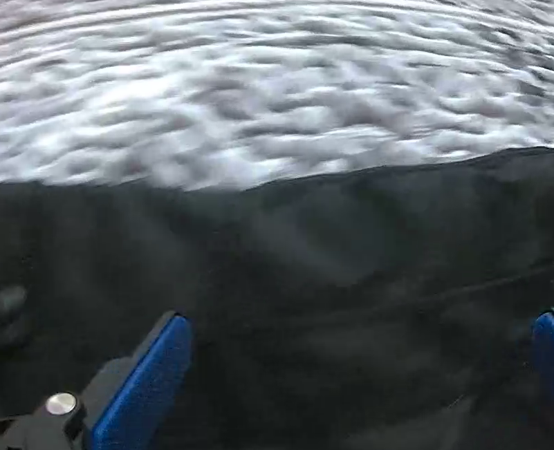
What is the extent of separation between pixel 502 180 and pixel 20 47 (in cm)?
30.9

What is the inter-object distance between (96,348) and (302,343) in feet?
0.268

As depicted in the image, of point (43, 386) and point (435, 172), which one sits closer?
point (43, 386)

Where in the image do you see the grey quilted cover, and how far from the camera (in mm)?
(258, 52), 231 mm

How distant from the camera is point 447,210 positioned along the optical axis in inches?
6.88

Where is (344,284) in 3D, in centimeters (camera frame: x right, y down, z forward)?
(2.6, 2.3, 16.3)

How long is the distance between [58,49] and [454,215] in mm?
255

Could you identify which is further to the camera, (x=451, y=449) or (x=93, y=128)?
(x=93, y=128)

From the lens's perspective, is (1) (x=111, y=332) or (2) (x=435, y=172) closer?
(1) (x=111, y=332)

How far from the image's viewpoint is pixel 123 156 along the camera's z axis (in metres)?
0.204

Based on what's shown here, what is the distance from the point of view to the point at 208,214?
0.174 meters

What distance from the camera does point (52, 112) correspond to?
0.704ft

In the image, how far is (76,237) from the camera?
169 millimetres

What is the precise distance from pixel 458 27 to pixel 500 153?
0.117 m

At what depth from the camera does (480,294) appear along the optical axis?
0.524 ft

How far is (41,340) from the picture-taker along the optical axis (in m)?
0.153

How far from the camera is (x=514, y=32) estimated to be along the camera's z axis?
25.4cm

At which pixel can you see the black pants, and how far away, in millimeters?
(364,260), 166 millimeters

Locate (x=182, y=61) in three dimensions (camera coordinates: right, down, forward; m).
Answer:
(-0.058, -0.092, 0.229)
